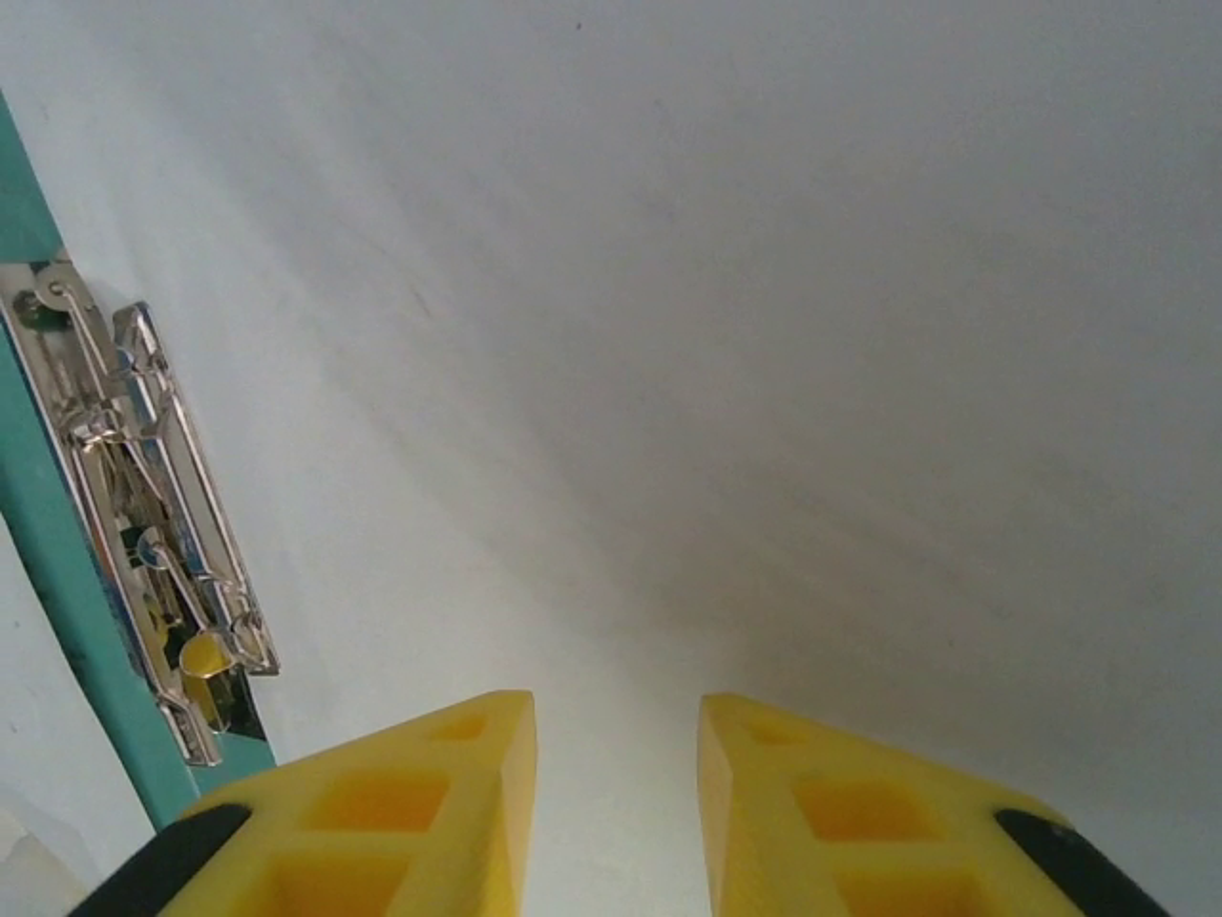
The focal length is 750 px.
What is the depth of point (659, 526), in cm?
10.0
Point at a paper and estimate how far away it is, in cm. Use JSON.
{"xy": [802, 287], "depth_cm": 8.5}
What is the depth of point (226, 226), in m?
0.12
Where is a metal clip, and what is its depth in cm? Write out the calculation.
Position in the image: (153, 516)
Opposite edges: (53, 260), (238, 733)
Apparent size = √((238 − 53)² + (733 − 260)²) = 508 px
Real size ≈ 9.6 cm
Distance = focal length × real size ÷ apparent size = 750 × 9.6 ÷ 508 = 14.2 cm
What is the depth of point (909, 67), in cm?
7.6
